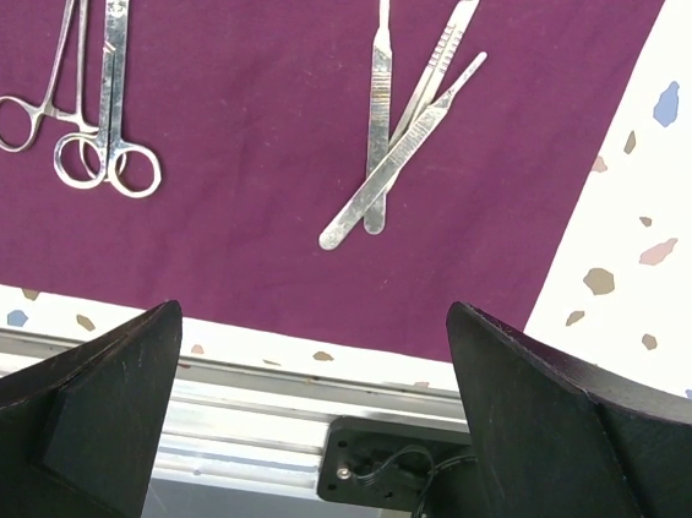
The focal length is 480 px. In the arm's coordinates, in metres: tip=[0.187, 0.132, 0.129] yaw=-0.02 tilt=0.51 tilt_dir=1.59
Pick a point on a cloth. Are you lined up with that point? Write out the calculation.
Cloth: pixel (250, 58)
Spot straight below the gripper: (321, 211)
Offset right in the image ≈ -0.035 m
Offset up in the image ≈ 0.077 m
Image right, in the arm's axes = (cos(yaw), sin(yaw)) = (cos(-0.02), sin(-0.02)) = (1.000, -0.020)
Image up, in the arm's axes = (-sin(yaw), cos(yaw)) = (0.020, 1.000)
Move = offset right × image right + offset up × image up = -0.035 × (1.000, -0.020) + 0.077 × (0.020, 1.000) = (-0.033, 0.078) m
Goal = tip + move = (0.187, 0.132) + (-0.033, 0.078) = (0.154, 0.210) m
Distance to move = √((-0.033)² + 0.078²) = 0.085 m
Lined up (within 0.02 m)? 0.085 ≥ 0.02, so no
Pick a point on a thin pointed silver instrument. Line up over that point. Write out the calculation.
Thin pointed silver instrument: pixel (380, 52)
Spot straight below the gripper: (321, 211)
Offset right in the image ≈ 0.027 m
Offset up in the image ≈ 0.080 m
Image right, in the arm's axes = (cos(yaw), sin(yaw)) = (cos(-0.02), sin(-0.02)) = (1.000, -0.020)
Image up, in the arm's axes = (-sin(yaw), cos(yaw)) = (0.020, 1.000)
Move = offset right × image right + offset up × image up = 0.027 × (1.000, -0.020) + 0.080 × (0.020, 1.000) = (0.029, 0.079) m
Goal = tip + move = (0.187, 0.132) + (0.029, 0.079) = (0.216, 0.211) m
Distance to move = √(0.029² + 0.079²) = 0.084 m
Lined up to begin with (within 0.02 m)? 0.084 ≥ 0.02, so no
